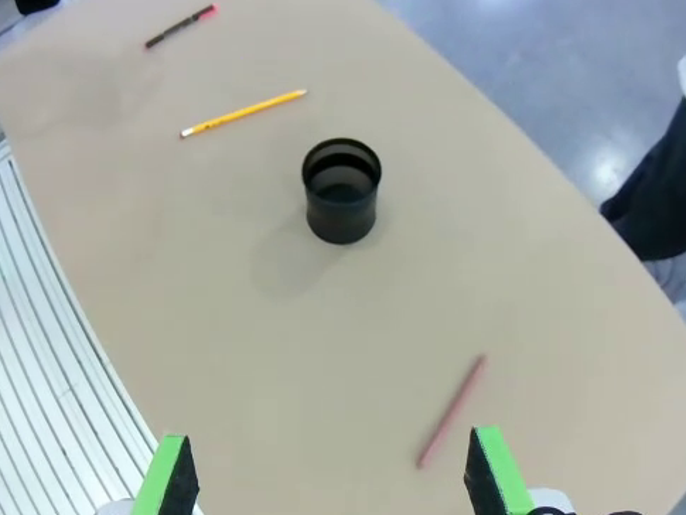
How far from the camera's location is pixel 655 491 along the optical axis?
1.593 feet

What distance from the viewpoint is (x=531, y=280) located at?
585mm

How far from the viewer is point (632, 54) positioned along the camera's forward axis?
207.6 centimetres

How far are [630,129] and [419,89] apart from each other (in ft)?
5.40

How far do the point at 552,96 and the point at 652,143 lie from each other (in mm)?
480

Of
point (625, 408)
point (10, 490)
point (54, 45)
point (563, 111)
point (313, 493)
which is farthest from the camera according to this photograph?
point (563, 111)

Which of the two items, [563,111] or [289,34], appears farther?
[563,111]

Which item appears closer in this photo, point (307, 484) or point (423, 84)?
point (307, 484)

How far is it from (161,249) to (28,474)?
0.41 metres

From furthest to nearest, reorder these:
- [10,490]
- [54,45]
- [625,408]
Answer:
1. [54,45]
2. [10,490]
3. [625,408]

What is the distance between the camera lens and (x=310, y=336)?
0.56 metres

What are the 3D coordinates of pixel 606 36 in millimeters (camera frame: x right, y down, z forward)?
(1277, -1095, 2116)

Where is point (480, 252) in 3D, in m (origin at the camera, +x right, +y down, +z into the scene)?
(0.163, -0.007, 0.598)

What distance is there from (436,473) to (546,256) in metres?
0.29

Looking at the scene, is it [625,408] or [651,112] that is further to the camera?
[651,112]

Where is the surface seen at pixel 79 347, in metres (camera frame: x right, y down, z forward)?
(-0.390, 0.128, 0.684)

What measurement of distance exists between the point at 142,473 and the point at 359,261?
0.41 m

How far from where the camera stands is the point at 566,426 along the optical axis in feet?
1.70

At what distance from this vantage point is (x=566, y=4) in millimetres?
2195

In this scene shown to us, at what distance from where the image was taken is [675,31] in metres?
2.19

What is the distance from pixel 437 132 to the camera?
2.179ft

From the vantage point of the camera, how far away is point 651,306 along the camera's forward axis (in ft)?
1.88

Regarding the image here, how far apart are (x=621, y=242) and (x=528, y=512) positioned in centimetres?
61.3
